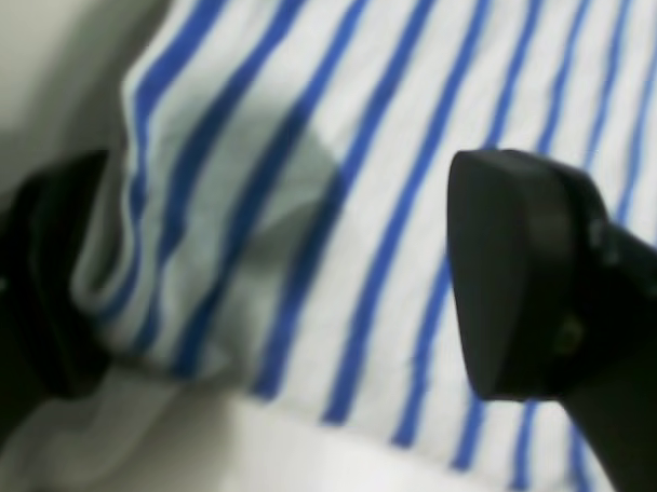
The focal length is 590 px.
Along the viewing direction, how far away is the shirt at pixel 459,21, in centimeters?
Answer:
14.9 cm
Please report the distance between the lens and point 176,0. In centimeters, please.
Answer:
11.5 cm
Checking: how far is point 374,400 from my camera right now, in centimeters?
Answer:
13.1 cm
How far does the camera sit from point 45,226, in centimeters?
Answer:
7.4 cm
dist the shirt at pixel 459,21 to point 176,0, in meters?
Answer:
0.073 m
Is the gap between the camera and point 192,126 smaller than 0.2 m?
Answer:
Yes
